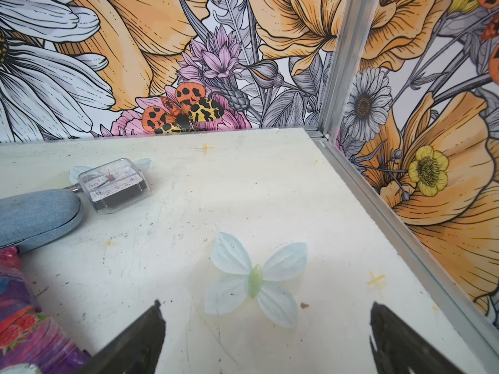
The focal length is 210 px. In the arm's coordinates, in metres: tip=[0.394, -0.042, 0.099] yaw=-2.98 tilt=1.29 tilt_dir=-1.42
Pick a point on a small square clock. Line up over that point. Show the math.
Small square clock: at (113, 186)
Going straight down, the gripper lands at: (257, 367)
Error right in the picture: about -0.172 m
Error up in the picture: about 0.154 m
Picture right, in the arm's axes = (cos(yaw), sin(yaw)) = (cos(-2.98), sin(-2.98)) = (-0.987, -0.161)
Picture up, in the arm's axes = (-sin(yaw), cos(yaw)) = (0.161, -0.987)
Move = error right * picture right + error up * picture up = -0.172 * (-0.987, -0.161) + 0.154 * (0.161, -0.987) = (0.195, -0.124) m
Goal = tip + move = (0.394, -0.042) + (0.195, -0.124) = (0.589, -0.166) m
Length of the move = sqrt(0.195^2 + (-0.124)^2) = 0.231 m
Lined up to begin with (within 0.02 m)? 0.231 >= 0.02, so no
